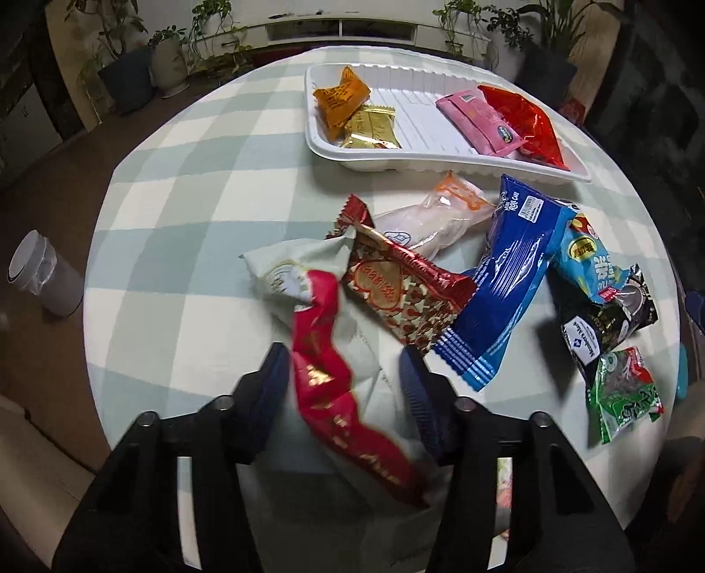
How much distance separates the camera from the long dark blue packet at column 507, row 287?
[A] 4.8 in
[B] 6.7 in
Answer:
A
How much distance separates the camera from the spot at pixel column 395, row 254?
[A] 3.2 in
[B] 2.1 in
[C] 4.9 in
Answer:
C
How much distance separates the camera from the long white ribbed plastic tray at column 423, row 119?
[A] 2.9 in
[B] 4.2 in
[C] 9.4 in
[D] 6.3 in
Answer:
C
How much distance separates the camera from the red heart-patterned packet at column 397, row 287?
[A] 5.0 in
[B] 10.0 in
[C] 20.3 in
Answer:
A
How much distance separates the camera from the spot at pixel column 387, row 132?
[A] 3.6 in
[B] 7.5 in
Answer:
B
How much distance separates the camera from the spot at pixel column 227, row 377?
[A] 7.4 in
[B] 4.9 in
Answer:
B
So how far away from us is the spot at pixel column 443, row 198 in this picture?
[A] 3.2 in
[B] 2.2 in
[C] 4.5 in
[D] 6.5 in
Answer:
D
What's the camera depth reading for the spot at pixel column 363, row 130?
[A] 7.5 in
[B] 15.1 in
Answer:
A
